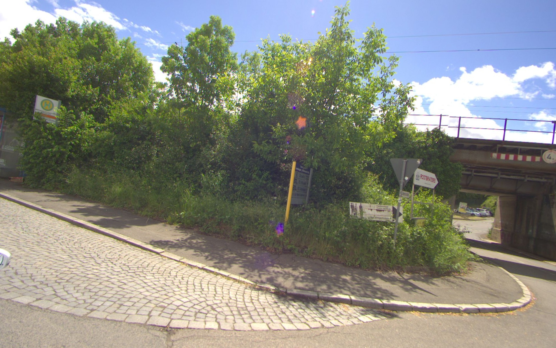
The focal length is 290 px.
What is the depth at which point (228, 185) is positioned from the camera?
975 cm

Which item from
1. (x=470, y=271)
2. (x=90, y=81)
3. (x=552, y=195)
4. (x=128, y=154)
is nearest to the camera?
(x=470, y=271)

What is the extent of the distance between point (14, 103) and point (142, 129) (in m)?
5.32

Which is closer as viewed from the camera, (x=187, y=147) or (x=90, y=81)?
(x=187, y=147)

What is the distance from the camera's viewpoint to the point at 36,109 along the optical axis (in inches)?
437

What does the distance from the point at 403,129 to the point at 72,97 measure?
1539cm

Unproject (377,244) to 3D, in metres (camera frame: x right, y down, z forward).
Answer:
(2.35, 1.46, 6.88)

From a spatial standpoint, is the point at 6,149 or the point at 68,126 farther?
the point at 6,149

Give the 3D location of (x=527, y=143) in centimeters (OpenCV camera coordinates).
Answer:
(1528, -228, 1759)

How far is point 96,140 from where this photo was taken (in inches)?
427

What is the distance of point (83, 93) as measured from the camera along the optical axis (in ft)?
41.0

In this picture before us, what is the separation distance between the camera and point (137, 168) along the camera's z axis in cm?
1111

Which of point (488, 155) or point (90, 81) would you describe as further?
point (488, 155)

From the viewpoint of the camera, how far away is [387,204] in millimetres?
9702

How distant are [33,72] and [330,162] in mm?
12517

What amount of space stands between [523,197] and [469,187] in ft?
13.2

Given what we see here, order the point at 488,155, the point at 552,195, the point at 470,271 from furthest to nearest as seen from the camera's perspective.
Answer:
the point at 552,195
the point at 488,155
the point at 470,271

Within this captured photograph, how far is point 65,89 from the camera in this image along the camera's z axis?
11.7 m

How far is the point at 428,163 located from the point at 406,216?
6958 millimetres

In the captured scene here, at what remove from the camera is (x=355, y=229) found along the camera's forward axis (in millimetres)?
7170

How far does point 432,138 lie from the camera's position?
14374 mm

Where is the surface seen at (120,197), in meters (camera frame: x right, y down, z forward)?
(-5.39, 0.51, 9.70)

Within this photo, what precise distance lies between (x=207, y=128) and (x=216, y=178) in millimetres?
2353
